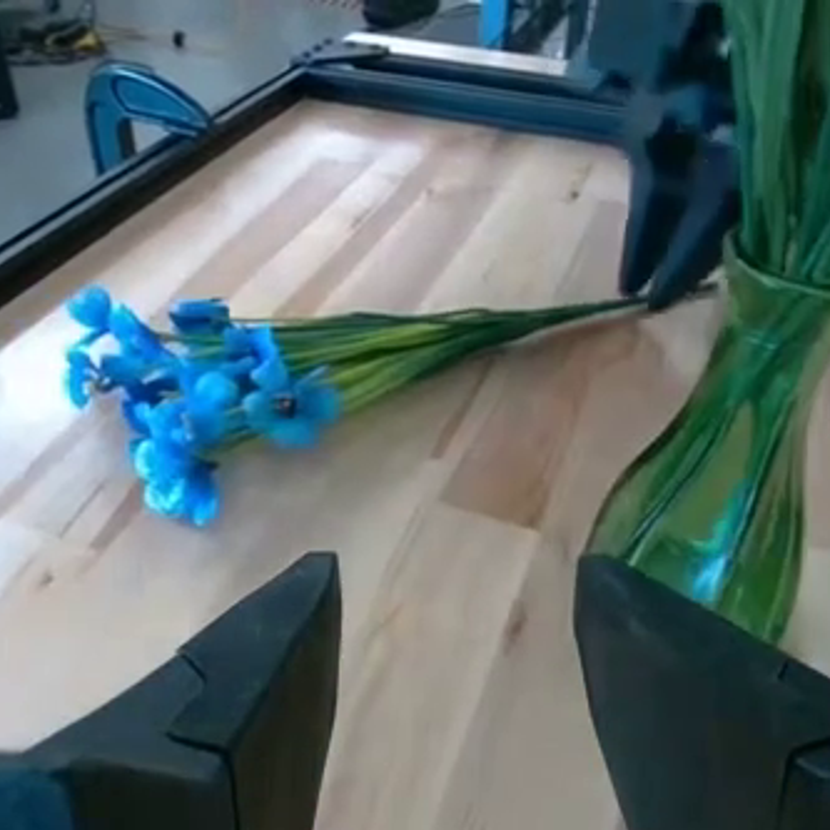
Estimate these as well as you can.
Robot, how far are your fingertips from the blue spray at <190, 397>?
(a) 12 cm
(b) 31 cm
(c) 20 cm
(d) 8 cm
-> c
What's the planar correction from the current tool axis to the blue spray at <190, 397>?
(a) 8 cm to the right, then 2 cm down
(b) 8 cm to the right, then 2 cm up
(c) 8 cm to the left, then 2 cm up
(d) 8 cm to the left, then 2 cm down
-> d
